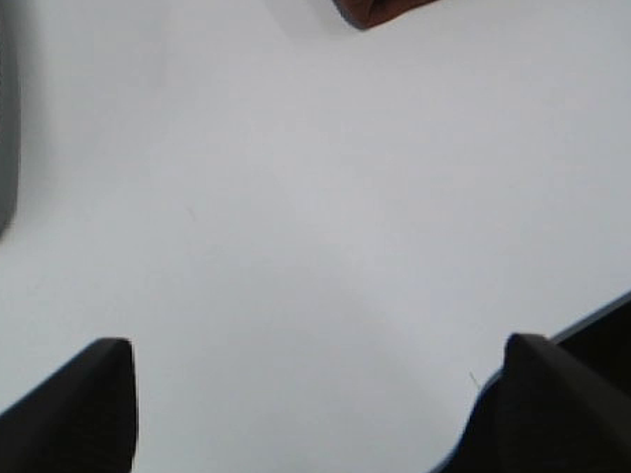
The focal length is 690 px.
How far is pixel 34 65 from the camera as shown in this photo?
53.3cm

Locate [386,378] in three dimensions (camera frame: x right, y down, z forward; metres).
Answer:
(0.038, 0.075, 0.373)

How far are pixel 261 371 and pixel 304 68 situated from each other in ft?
0.765

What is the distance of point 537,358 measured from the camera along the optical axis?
0.107 meters

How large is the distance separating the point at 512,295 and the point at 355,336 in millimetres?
91

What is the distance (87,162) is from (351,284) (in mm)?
207

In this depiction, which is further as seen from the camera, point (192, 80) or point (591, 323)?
point (192, 80)

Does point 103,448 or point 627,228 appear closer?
point 103,448

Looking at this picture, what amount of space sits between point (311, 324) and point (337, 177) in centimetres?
10.4

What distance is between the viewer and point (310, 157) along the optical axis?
459mm

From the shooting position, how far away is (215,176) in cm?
45.8

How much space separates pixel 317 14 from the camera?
53.4cm

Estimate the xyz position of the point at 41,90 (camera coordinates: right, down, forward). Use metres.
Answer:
(-0.206, -0.110, 0.517)

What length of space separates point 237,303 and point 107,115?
0.188 m

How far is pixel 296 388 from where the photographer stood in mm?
375

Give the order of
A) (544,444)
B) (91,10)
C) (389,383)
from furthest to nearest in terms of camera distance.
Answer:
(91,10)
(389,383)
(544,444)

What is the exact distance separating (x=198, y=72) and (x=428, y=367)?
0.916ft

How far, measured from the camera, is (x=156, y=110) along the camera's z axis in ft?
1.626

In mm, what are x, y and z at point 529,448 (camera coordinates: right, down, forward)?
(33, 32, 109)

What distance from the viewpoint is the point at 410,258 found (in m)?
0.411

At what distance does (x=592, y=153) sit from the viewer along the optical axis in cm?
43.9

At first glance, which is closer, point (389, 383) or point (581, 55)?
point (389, 383)

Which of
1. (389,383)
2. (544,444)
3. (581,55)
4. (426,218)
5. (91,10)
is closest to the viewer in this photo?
(544,444)
